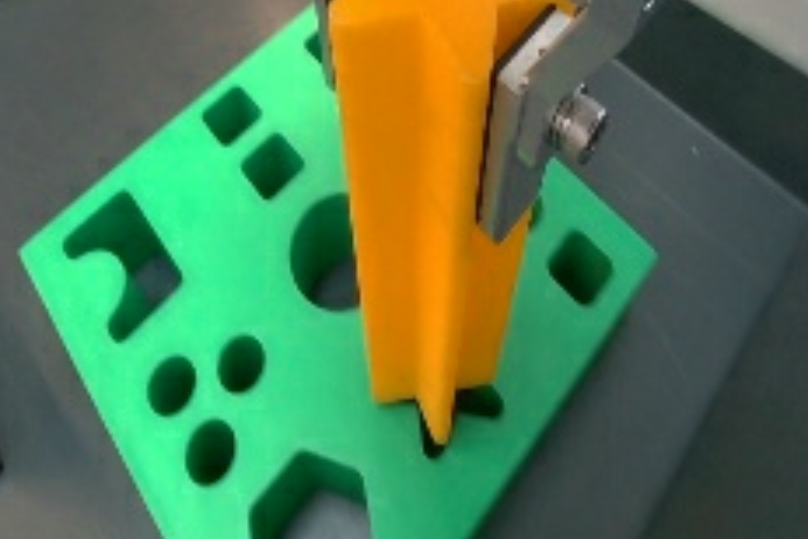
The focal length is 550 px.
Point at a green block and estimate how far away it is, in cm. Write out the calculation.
Position in the image: (215, 435)
Opposite edges: (75, 203), (500, 492)
Apparent size = sqrt((500 - 75)**2 + (492 - 203)**2) = 514 px
Real size ~ 24.3 cm
Depth = focal length * real size / apparent size = 550 * 24.3 / 514 = 26.0 cm
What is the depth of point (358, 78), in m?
0.125
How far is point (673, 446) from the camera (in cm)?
28.2
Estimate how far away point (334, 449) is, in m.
0.234
